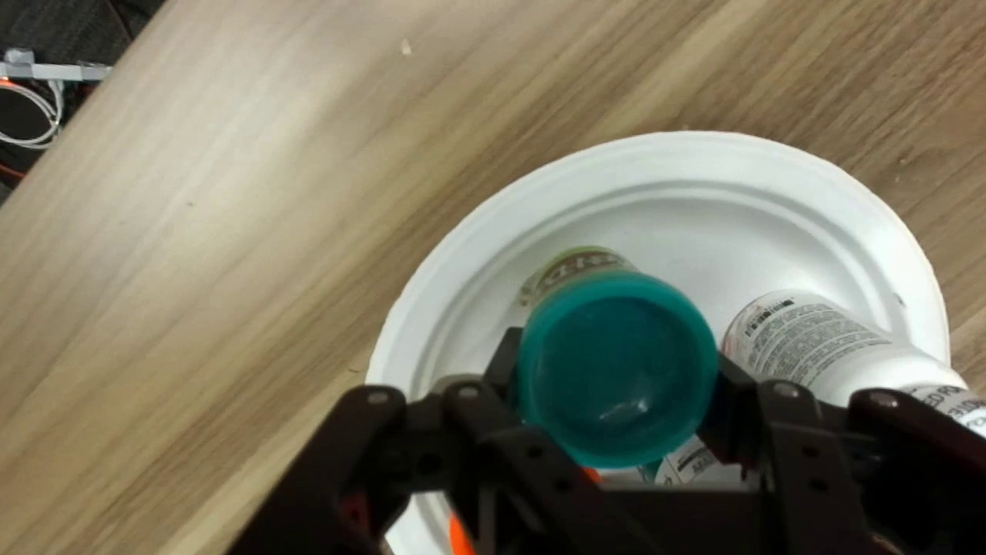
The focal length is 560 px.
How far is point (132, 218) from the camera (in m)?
0.189
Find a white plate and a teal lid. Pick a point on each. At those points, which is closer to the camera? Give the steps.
White plate: at (734, 214), depth ~ 19.9 cm
Teal lid: at (618, 357), depth ~ 15.4 cm
Depths: 15.4 < 19.9
Closer: teal lid
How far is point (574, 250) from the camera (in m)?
0.193
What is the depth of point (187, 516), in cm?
22.7
